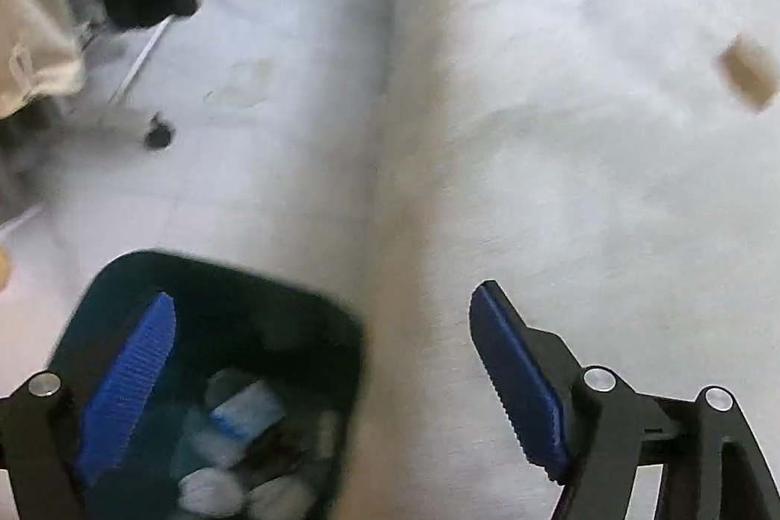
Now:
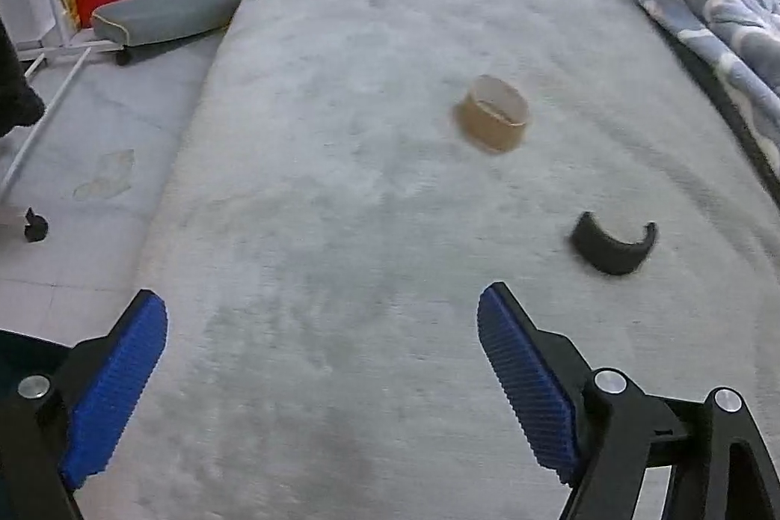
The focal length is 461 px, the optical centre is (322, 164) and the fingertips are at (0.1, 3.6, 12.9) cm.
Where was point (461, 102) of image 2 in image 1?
[724, 52]
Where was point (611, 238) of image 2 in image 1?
out of view
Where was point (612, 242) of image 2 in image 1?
out of view
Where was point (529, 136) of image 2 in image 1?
[773, 98]
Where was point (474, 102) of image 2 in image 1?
[743, 56]
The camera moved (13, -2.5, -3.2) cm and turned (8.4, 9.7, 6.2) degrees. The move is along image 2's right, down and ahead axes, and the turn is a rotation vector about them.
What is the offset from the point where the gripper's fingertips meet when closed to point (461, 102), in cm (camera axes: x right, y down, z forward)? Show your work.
Same point in image 1: (724, 52)
Lens distortion: too large to triangulate
Depth ~ 30.3 cm
Right of the camera ~ 9.5 cm
Down from the camera ~ -4.2 cm
From the fingertips = (right, down, depth) - fingertips = (9.5, -4.2, 30.3) - (0.1, 3.6, 12.9) = (9.4, -7.8, 17.4) cm
Is that point where the fingertips would close? no
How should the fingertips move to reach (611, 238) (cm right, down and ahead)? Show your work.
Same point in image 1: out of view, so can't triangulate
Depth ~ 19.8 cm
Right of the camera ~ 14.7 cm
Down from the camera ~ 3.8 cm
From the fingertips = (right, down, depth) - fingertips = (14.7, 3.8, 19.8) - (0.1, 3.6, 12.9) = (14.6, 0.2, 6.9) cm
Is that point where the fingertips would close? no
